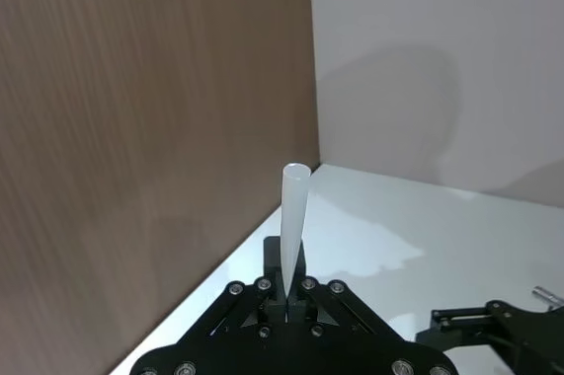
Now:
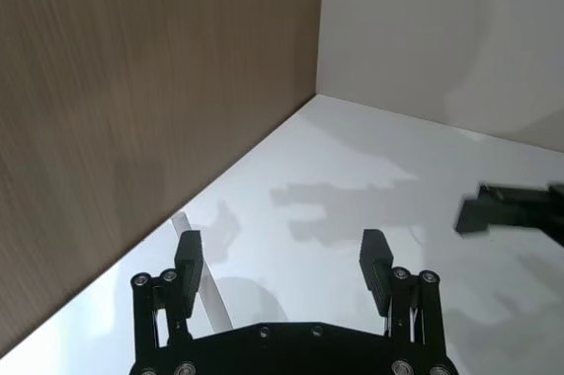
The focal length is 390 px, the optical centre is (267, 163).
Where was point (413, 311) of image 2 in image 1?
hidden
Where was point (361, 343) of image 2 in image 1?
on the gripper
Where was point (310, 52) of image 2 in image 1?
[310, 130]
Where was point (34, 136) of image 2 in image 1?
[84, 239]
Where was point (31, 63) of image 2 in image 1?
[82, 186]
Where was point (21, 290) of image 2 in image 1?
[74, 363]
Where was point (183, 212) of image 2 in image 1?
[204, 285]
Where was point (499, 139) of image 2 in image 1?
[489, 196]
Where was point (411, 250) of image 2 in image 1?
[404, 309]
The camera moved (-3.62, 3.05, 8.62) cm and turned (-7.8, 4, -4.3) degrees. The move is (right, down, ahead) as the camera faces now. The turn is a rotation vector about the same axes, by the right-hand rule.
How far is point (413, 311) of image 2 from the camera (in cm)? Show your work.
Match in image 1: hidden, so can't triangulate
Depth: about 15.0 cm
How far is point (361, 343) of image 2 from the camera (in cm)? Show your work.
Match in image 1: it moves with the camera, so can't triangulate
Depth: about 12.6 cm
